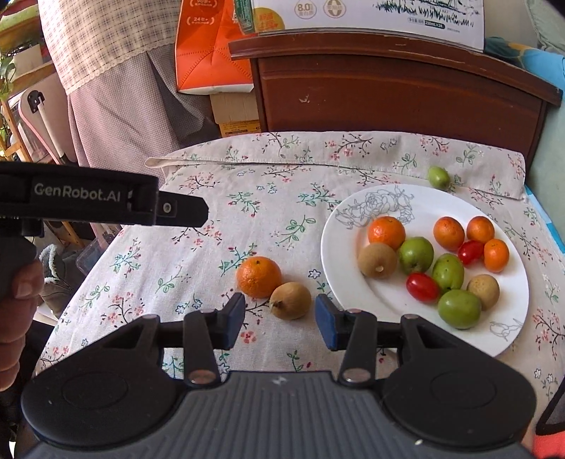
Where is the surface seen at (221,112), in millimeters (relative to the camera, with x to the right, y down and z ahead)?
(-120, -262, 496)

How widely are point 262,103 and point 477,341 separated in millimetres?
386

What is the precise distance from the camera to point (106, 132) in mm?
445

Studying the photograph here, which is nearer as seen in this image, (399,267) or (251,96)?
(399,267)

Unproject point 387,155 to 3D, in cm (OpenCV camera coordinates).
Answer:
(14.2, -10.8, 31.1)

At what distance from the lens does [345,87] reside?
298 mm

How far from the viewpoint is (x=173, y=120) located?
1.573 ft

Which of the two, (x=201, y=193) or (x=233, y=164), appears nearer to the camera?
(x=201, y=193)

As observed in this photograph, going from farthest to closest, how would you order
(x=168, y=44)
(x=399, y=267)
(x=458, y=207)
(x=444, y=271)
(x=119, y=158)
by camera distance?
(x=119, y=158), (x=168, y=44), (x=458, y=207), (x=399, y=267), (x=444, y=271)

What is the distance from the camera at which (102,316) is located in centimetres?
20.0

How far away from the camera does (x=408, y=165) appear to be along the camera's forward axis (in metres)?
0.31

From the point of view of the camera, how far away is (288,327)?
18.2 cm

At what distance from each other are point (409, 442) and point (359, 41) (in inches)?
13.57

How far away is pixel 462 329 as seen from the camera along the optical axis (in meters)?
0.15

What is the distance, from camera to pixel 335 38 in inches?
9.49

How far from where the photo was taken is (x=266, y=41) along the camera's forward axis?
0.864 ft

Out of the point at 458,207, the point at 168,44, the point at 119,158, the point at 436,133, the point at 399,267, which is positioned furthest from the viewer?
the point at 119,158

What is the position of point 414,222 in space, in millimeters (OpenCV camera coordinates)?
(135, -16, 239)

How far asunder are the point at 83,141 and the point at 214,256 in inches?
19.53

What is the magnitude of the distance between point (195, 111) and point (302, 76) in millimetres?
281

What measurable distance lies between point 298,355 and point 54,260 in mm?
716

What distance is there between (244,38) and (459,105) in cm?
30.0
